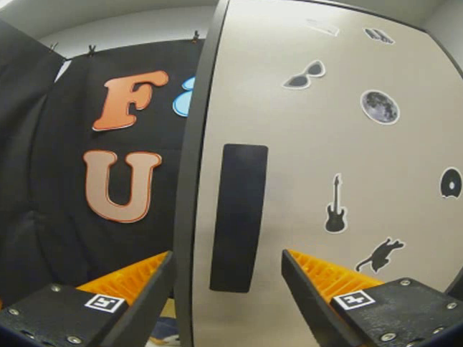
Prompt: How wide is the dark vertical handle near (244,158) where the fingers would close on it? Give it in meters. No need to be exact. Digits only.
Response: 0.04

Prompt: What depth does the camera see the dark vertical handle near (244,158) at? Give it in meters. No need to be exact. Digits only.
Response: 0.20

